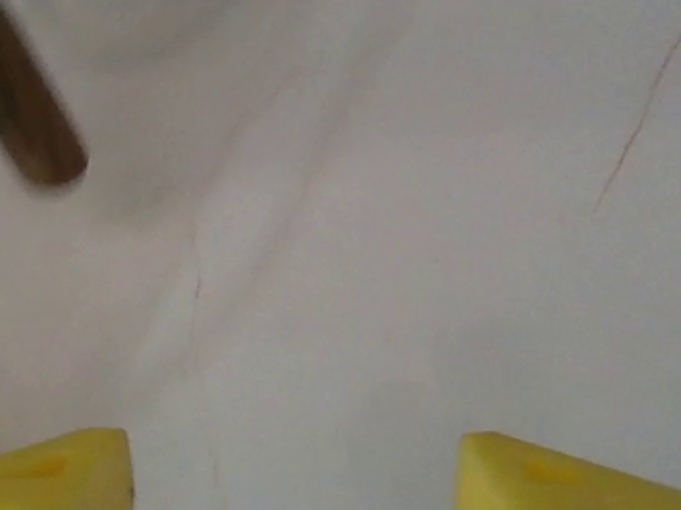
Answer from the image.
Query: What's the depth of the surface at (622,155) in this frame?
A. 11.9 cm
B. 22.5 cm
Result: B.
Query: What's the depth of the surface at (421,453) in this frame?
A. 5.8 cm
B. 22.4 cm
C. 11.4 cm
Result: B.
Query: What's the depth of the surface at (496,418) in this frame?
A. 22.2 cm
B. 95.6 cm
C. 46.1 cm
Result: A.
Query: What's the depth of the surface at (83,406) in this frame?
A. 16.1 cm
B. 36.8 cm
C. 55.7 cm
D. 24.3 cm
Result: D.
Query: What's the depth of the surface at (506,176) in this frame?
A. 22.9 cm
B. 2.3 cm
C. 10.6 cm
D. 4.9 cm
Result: A.
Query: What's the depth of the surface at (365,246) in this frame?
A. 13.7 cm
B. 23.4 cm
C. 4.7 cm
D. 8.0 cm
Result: B.
